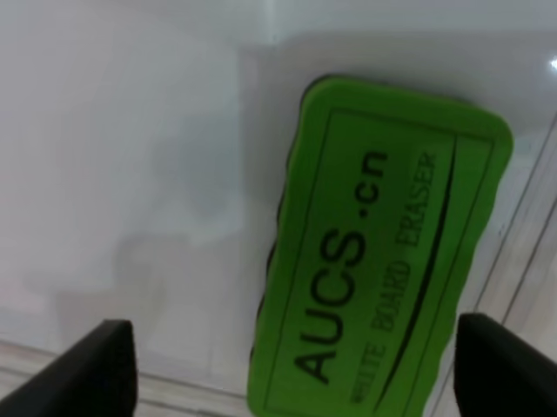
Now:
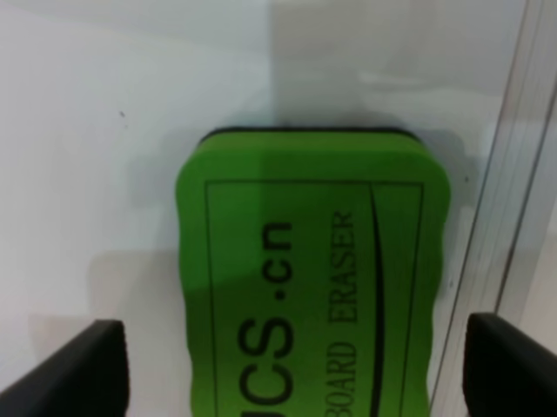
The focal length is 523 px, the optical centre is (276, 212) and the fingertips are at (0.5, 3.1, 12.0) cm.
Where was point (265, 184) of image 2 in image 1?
[376, 120]
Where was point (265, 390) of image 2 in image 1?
[330, 293]
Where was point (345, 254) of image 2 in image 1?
[422, 188]
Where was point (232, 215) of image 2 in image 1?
[343, 140]
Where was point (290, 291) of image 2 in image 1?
[372, 211]
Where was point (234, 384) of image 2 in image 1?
[307, 284]
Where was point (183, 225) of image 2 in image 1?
[302, 141]
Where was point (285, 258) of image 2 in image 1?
[376, 183]
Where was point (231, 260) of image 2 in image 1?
[332, 177]
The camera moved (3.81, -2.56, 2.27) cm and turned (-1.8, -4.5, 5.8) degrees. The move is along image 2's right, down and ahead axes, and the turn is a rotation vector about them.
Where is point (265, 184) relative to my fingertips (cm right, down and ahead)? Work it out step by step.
In image 1: (376, 120)
Lens distortion: small
Corrected for the turn = (376, 120) rotated by (1.8, 4.5, -5.8) degrees = (409, 89)
Shift in x = 409 - 265 = 144 px
Pixels from centre = 409 - 276 = 133 px
Depth = (focal length * move right - pixels from centre * move ahead) / shift = (523 * 3.81 - 133 * 2.27) / 144 = (1992.63 - 301.91) / 144 = 1690.72 / 144 = 11.7 cm
Right of the camera = (x - centre x) * depth / focal length = (265 - 276) * 11.7 / 523 = -0.2 cm
Down from the camera = (y - centre y) * depth / focal length = (184 - 212) * 11.7 / 523 = -0.6 cm
From the fingertips = (right, down, depth) - fingertips = (-0.2, -0.6, 11.7) - (0.5, 3.1, 12.0) = (-0.7, -3.7, -0.3) cm
Between the fingers? no
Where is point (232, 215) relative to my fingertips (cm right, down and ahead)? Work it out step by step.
In image 1: (343, 140)
Lens distortion: small
Corrected for the turn = (343, 140) rotated by (1.8, 4.5, -5.8) degrees = (377, 114)
Shift in x = 377 - 232 = 145 px
Pixels from centre = 377 - 276 = 101 px
Depth = (focal length * move right - pixels from centre * move ahead) / shift = (523 * 3.81 - 101 * 2.27) / 145 = (1992.63 - 229.27) / 145 = 1763.36 / 145 = 12.2 cm
Right of the camera = (x - centre x) * depth / focal length = (232 - 276) * 12.2 / 523 = -1.0 cm
Down from the camera = (y - centre y) * depth / focal length = (215 - 212) * 12.2 / 523 = 0.1 cm
From the fingertips = (right, down, depth) - fingertips = (-1.0, 0.1, 12.2) - (0.5, 3.1, 12.0) = (-1.5, -3.0, 0.2) cm
Between the fingers? no
